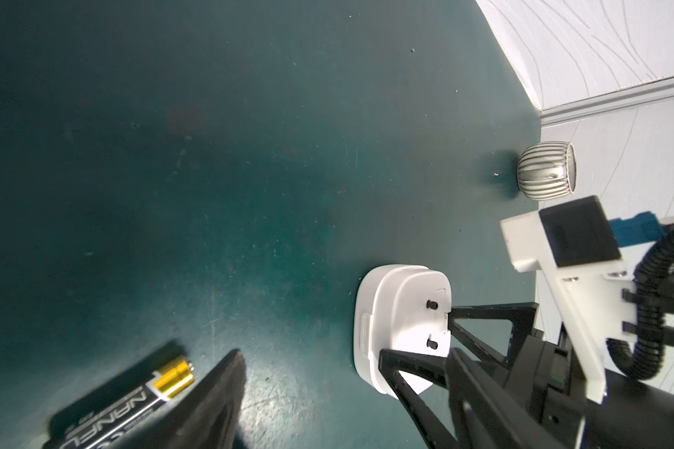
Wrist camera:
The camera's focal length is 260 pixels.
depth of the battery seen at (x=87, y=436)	0.10 meters.
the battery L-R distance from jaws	Left 0.10 meters.
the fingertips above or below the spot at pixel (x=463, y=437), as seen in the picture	Above.
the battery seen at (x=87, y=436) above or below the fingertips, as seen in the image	Below.
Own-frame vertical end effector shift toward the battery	Down.
